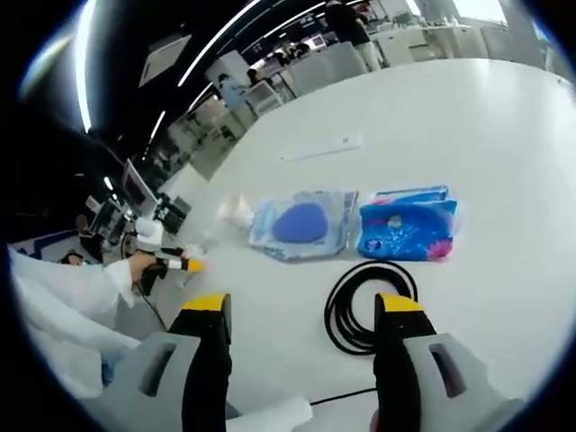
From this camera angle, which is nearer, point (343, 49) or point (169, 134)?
point (343, 49)

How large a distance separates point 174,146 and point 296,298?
5825 mm

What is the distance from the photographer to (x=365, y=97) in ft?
1.714

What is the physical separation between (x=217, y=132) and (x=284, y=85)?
8.537 feet

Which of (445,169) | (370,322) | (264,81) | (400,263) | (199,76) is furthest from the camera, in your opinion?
(199,76)

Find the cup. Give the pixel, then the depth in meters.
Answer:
(237,211), 0.342 meters

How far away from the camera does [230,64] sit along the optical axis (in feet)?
12.682

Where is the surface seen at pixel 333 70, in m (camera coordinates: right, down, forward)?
(0.199, -0.816, 0.880)

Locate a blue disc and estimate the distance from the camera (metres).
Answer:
(301, 224), 0.321 metres

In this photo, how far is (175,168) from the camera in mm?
4525

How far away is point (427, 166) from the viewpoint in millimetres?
259

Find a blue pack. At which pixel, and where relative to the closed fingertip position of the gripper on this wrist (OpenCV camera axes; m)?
(409, 225), offset (0.131, -0.036, 0.087)

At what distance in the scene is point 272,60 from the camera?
2.663 m

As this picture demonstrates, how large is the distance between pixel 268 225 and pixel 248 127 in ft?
12.663

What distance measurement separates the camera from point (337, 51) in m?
0.786

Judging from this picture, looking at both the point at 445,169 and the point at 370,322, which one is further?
the point at 445,169

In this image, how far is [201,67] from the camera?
12.288 ft

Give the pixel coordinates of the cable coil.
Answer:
[369, 306]

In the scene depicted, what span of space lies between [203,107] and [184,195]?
12.523 ft

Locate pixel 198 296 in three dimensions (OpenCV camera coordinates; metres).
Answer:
(-0.245, 0.210, 0.380)

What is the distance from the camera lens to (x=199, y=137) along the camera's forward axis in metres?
4.706
